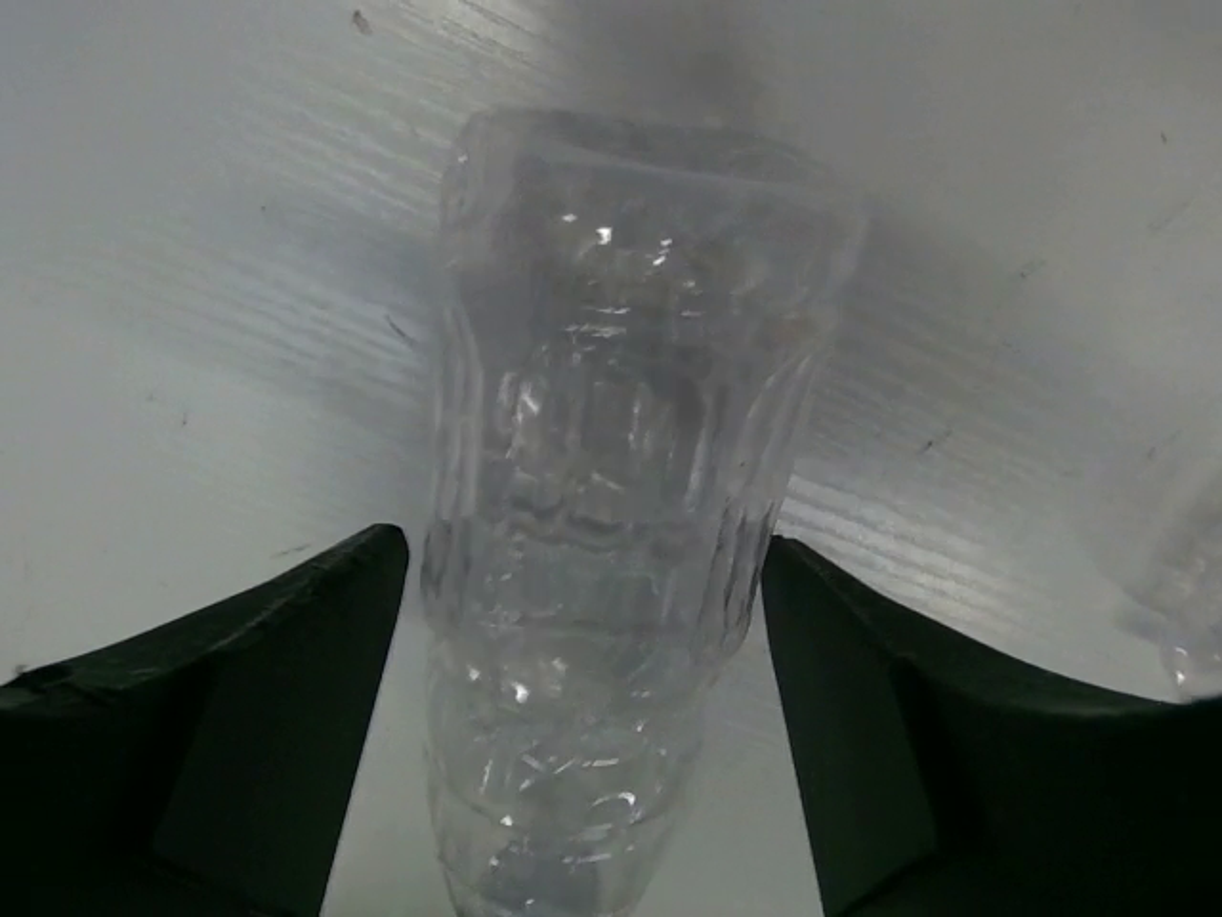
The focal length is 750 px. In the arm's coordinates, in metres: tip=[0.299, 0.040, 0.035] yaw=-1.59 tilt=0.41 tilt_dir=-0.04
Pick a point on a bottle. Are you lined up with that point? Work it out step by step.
Bottle: at (646, 276)
Going straight down, the gripper lands at: (582, 524)
Offset right in the picture ≈ 0.013 m
Offset up in the picture ≈ 0.050 m
Picture right, in the arm's axes = (cos(yaw), sin(yaw)) = (cos(-1.59), sin(-1.59)) = (-0.019, -1.000)
Picture up, in the arm's axes = (-sin(yaw), cos(yaw)) = (1.000, -0.019)
Move = offset right × picture right + offset up × picture up = 0.013 × (-0.019, -1.000) + 0.050 × (1.000, -0.019) = (0.050, -0.014) m
Goal = tip + move = (0.299, 0.040) + (0.050, -0.014) = (0.349, 0.026) m
Length of the move = √(0.050² + (-0.014)²) = 0.052 m
Lined up (within 0.02 m)? 0.052 ≥ 0.02, so no
